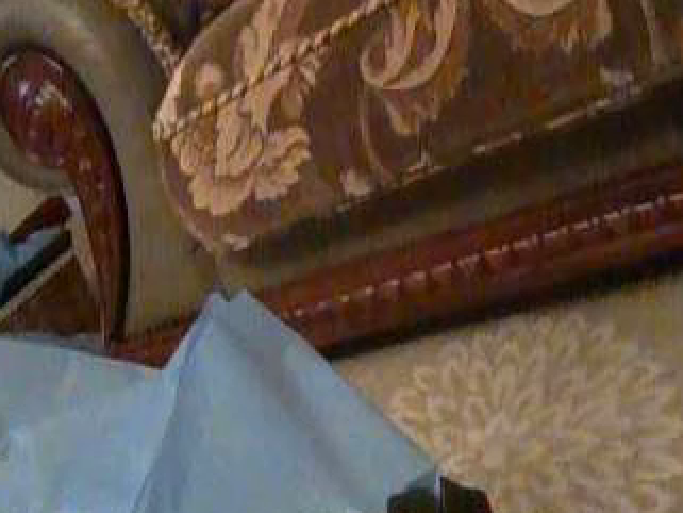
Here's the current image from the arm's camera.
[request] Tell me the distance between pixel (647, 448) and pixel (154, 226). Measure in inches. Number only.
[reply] 28.5
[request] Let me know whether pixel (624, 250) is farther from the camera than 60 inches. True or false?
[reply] False.
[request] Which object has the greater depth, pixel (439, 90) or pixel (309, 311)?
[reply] pixel (309, 311)
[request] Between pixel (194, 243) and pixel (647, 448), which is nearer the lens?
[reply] pixel (647, 448)
